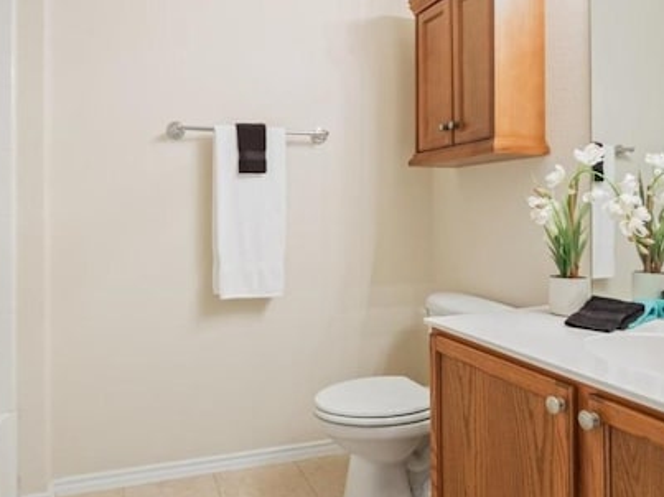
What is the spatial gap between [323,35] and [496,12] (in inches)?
34.2

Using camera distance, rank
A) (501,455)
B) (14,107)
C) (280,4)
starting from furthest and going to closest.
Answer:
1. (280,4)
2. (14,107)
3. (501,455)

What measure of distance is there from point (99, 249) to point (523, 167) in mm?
1654

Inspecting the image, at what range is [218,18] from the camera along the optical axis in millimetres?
2098

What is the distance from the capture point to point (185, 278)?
212 centimetres

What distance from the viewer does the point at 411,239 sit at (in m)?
2.48

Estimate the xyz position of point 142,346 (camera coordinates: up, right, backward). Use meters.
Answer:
(-0.39, -0.77, -2.09)

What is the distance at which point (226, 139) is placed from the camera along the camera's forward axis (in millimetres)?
2055

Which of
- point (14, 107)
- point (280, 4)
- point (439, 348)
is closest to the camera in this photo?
point (439, 348)

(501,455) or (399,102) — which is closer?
(501,455)

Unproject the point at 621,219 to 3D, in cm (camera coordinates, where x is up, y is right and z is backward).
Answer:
(8, 82, -147)

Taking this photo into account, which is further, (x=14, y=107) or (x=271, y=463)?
(x=271, y=463)

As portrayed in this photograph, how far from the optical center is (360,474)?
186cm

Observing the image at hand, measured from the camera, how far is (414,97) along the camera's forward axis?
95.1 inches

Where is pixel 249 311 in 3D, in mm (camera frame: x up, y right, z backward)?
(-270, -358, -2224)

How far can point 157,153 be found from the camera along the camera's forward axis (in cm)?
205

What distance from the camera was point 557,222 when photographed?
1547mm

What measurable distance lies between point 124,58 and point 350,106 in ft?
3.22

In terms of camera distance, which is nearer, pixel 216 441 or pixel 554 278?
pixel 554 278

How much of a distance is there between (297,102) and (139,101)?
665mm

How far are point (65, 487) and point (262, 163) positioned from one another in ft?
4.85

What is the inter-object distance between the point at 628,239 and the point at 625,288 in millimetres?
149

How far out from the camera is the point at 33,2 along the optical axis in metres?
1.79
